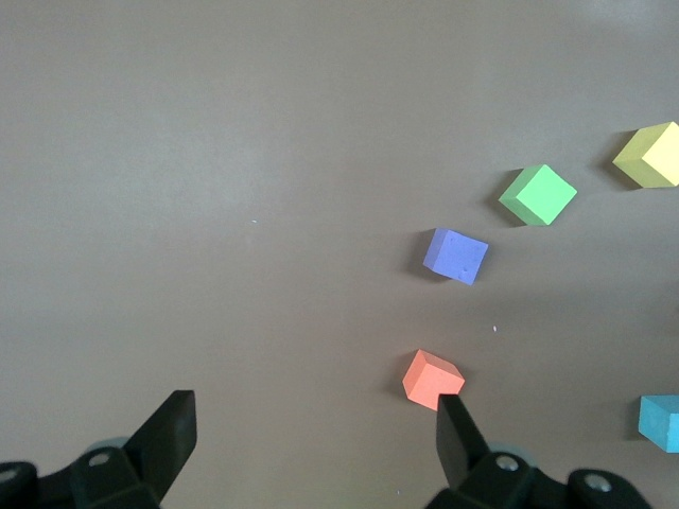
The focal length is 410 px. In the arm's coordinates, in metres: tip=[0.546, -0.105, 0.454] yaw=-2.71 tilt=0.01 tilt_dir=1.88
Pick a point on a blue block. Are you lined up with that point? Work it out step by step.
Blue block: at (456, 255)
Spot straight below the gripper: (336, 271)
Gap right in the picture ~ 0.164 m
Gap up in the picture ~ 0.027 m
Picture right, in the arm's axes = (cos(yaw), sin(yaw)) = (cos(-2.71), sin(-2.71)) = (-0.908, -0.418)
Picture up, in the arm's axes = (-sin(yaw), cos(yaw)) = (0.418, -0.908)
Move = gap right * picture right + gap up * picture up = 0.164 * (-0.908, -0.418) + 0.027 * (0.418, -0.908) = (-0.138, -0.093) m
Goal = tip + move = (0.546, -0.105) + (-0.138, -0.093) = (0.408, -0.198) m
Distance to move = sqrt((-0.138)**2 + (-0.093)**2) = 0.166 m
Lined up (within 0.02 m)? 0.166 >= 0.02, so no
